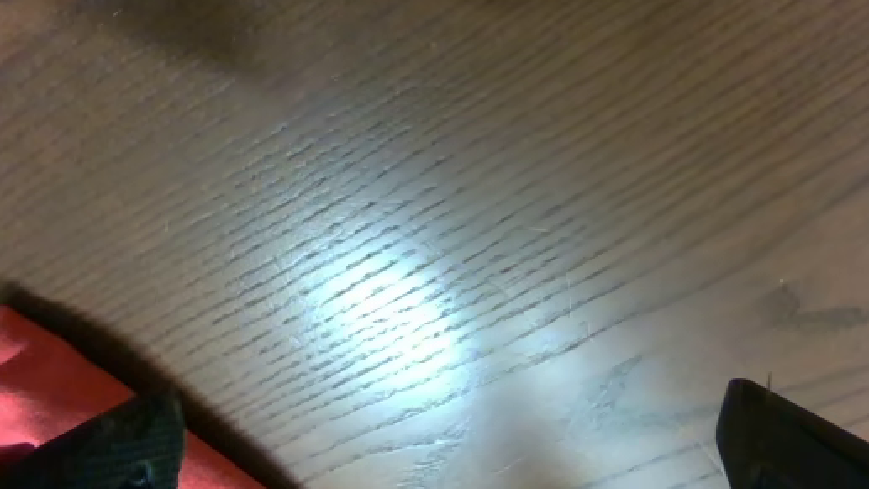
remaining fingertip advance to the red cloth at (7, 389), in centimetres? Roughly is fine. 5 centimetres
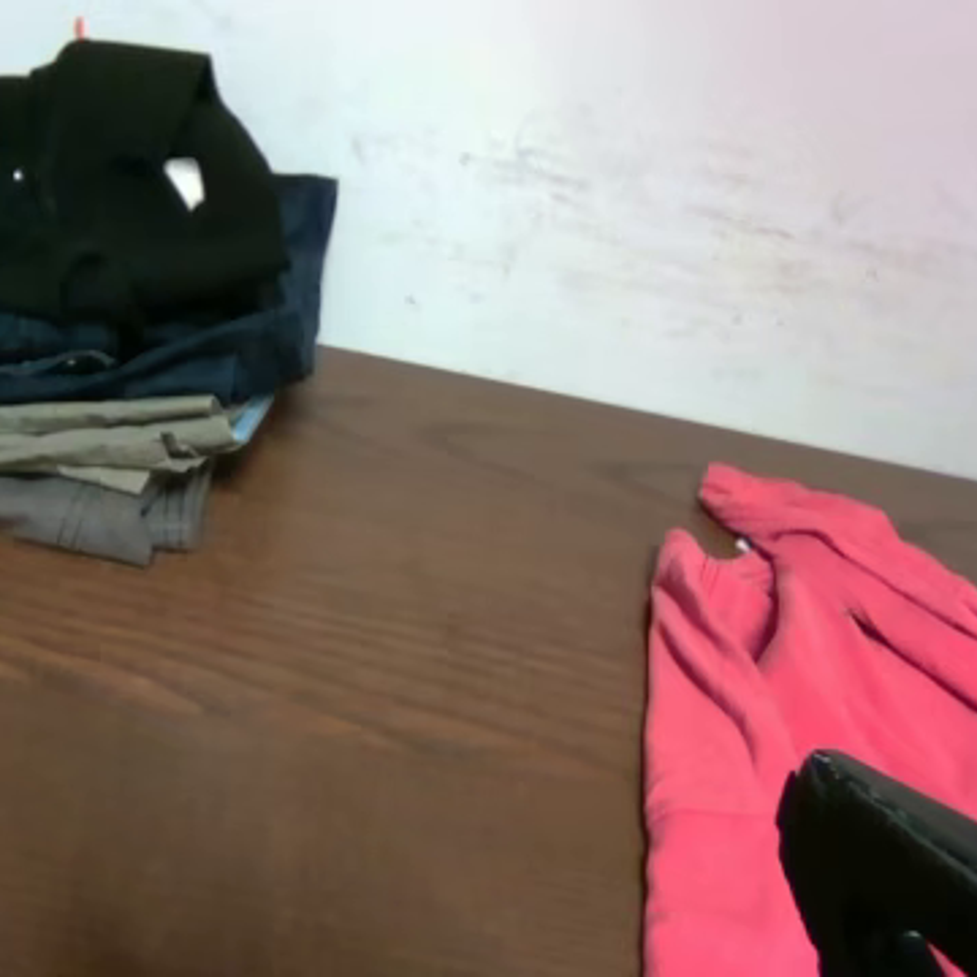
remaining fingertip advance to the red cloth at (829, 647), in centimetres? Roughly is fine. 26 centimetres
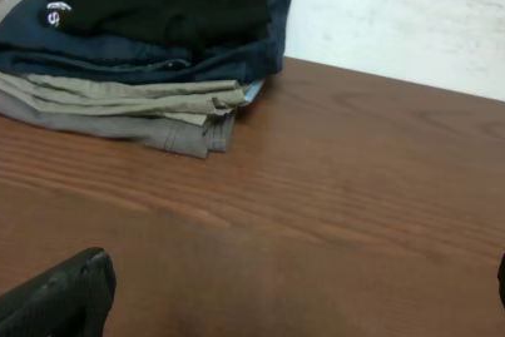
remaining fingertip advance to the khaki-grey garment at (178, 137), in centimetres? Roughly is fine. 25 centimetres
